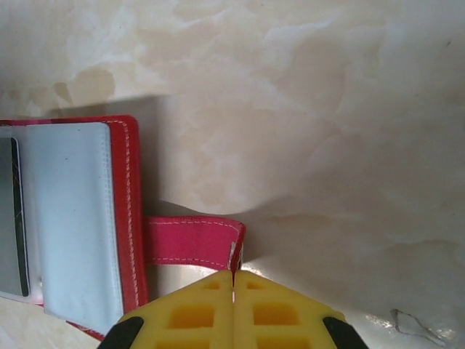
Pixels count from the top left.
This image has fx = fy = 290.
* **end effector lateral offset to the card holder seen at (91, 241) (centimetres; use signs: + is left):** 6.0
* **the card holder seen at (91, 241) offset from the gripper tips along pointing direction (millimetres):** 27
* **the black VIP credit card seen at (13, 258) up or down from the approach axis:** down
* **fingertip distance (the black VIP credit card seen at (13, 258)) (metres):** 0.126
